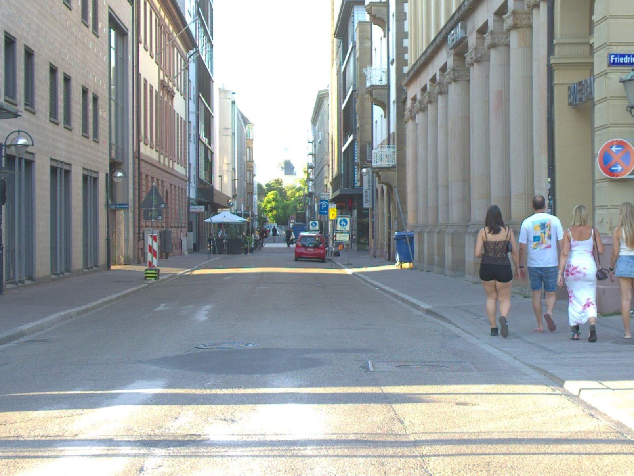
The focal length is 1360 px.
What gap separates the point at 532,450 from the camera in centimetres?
889

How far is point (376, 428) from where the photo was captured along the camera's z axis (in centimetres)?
974

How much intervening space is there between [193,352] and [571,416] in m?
6.32

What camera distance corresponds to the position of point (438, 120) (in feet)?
159

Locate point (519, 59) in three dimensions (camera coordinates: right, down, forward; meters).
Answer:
(4.67, -4.09, 31.34)

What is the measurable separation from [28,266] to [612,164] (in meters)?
17.0

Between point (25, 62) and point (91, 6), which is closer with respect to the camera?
point (25, 62)

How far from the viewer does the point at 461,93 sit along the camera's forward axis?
130ft

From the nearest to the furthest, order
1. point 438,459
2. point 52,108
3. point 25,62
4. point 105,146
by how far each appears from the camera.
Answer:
point 438,459, point 25,62, point 52,108, point 105,146

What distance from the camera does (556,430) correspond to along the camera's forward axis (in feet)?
31.9

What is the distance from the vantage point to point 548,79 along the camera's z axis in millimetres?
25806

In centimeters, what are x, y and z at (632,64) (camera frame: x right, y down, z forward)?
(480, -262, 2063)

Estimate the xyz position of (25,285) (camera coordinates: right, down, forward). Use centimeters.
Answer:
(-693, 111, 3234)

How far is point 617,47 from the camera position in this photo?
68.5 feet

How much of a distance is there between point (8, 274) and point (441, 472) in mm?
23530

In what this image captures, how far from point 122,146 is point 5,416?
42113mm

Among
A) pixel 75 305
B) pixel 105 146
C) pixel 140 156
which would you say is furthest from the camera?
pixel 140 156

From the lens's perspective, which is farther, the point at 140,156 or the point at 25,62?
the point at 140,156

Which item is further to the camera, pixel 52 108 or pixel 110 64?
pixel 110 64

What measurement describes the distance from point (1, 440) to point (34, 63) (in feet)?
82.9

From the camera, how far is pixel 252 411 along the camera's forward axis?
424 inches

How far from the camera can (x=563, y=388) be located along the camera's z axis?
12.3 meters

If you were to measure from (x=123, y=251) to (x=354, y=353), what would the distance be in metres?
41.8
